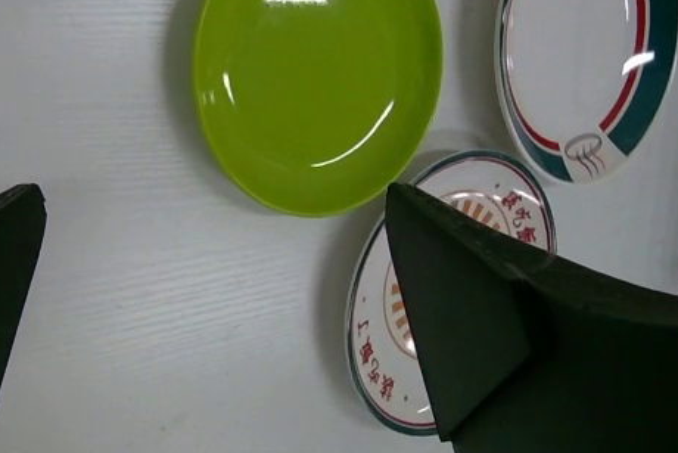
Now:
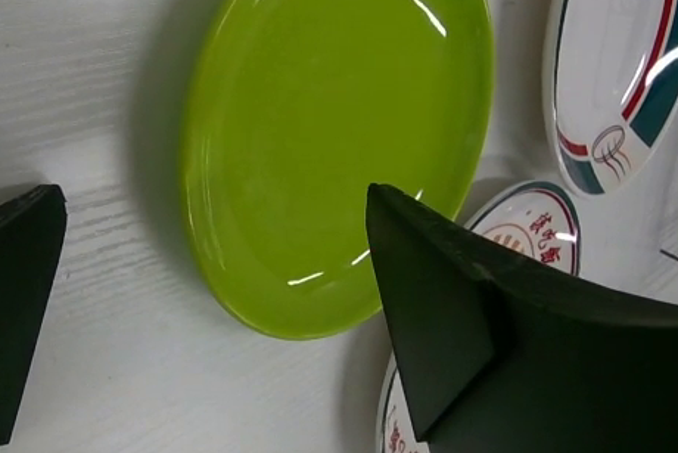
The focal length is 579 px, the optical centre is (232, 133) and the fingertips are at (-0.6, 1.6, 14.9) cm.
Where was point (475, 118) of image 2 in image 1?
[425, 92]
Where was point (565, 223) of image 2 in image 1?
[531, 195]
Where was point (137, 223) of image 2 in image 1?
[160, 121]
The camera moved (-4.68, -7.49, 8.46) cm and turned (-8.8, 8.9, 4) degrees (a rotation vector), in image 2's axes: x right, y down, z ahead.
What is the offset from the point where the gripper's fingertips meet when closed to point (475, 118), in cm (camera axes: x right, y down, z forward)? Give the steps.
Match in image 1: (425, 92)
Lens distortion: small
Corrected for the turn = (425, 92) rotated by (8.8, -8.9, -4) degrees = (326, -6)
Disparity in x = 326 - 475 = -149 px
Pixels from centre = 326 - 232 = 94 px
Depth = (focal length * move right - pixels from centre * move ahead) / disparity = (579 * (-4.68) - 94 * 8.46) / (-149) = (-2709.72 - 795.24) / (-149) = -3504.96 / (-149) = 23.5 cm
Right of the camera = (x - centre x) * depth / focal length = (475 - 232) * 23.5 / 579 = 9.9 cm
Down from the camera = (y - centre y) * depth / focal length = (118 - 133) * 23.5 / 579 = -0.6 cm
From the fingertips = (right, down, depth) - fingertips = (9.9, -0.6, 23.5) - (-0.6, 1.6, 14.9) = (10.5, -2.2, 8.6) cm
Between the fingers? no
